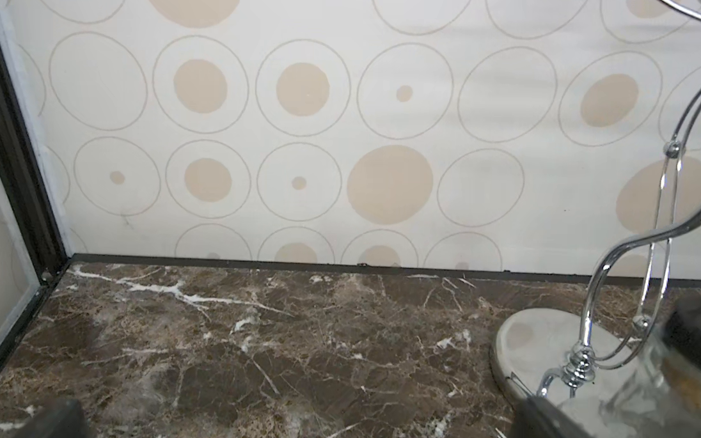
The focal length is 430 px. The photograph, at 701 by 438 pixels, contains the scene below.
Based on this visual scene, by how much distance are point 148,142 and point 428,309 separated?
1.217 ft

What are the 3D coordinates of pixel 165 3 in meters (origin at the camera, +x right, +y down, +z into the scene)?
(-0.184, -0.200, 0.390)

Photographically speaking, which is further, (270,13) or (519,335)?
(519,335)

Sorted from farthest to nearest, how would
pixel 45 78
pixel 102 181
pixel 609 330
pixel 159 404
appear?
pixel 609 330 → pixel 102 181 → pixel 45 78 → pixel 159 404

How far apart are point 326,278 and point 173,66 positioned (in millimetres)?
292

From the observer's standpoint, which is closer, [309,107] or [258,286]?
[309,107]

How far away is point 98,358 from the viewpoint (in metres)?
0.41

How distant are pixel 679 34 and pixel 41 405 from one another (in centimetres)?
69.9

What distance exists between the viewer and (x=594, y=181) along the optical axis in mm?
561

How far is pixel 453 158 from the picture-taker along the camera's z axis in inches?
20.61

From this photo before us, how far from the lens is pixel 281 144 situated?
0.49 m

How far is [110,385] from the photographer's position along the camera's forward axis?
396 millimetres

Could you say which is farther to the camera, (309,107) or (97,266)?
(97,266)

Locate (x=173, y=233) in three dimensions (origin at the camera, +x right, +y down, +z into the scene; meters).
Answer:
(-0.234, 0.017, 0.541)

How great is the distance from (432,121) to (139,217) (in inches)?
14.82

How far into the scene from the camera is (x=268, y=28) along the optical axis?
414 mm

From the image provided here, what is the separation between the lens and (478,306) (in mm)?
532

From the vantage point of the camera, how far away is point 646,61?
1.569 feet

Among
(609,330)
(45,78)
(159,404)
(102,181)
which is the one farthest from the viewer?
(609,330)

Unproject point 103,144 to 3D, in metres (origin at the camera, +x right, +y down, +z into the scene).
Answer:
(-0.289, -0.082, 0.465)

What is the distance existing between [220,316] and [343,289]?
14.5 centimetres

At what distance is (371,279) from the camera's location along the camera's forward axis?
21.43 inches

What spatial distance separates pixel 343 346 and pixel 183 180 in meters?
0.26
